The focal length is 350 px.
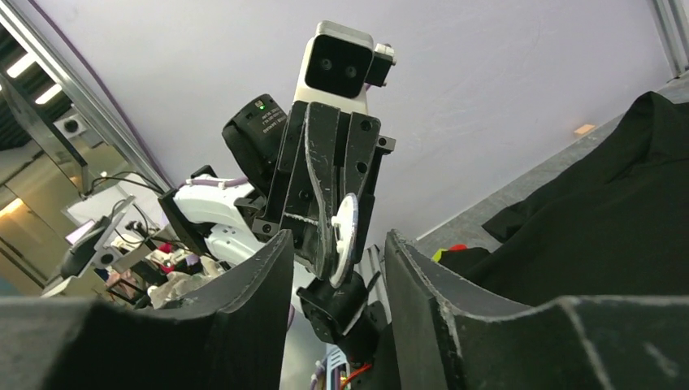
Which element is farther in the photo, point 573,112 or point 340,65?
point 573,112

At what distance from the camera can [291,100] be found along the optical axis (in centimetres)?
70.9

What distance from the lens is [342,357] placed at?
557mm

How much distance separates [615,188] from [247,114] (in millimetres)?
499

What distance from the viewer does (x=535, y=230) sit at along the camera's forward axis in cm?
49.6

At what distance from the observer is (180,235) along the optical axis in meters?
0.548

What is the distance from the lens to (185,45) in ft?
2.201

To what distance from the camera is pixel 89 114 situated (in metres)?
0.688

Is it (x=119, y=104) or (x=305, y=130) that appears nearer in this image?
(x=305, y=130)

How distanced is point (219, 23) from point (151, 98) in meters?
0.206

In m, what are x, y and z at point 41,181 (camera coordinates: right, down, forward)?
(-3.899, -0.189, 4.508)

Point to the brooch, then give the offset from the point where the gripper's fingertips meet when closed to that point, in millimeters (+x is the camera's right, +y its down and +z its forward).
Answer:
[344,231], offset (3, 0, 17)

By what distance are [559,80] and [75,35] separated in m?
0.952

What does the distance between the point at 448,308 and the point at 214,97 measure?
72.8 cm

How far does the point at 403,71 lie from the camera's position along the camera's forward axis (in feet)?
2.292

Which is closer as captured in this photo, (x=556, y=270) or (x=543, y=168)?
(x=556, y=270)

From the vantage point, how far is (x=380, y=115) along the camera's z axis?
2.382 feet

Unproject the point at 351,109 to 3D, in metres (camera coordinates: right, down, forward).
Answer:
(0.006, -0.064, 0.259)
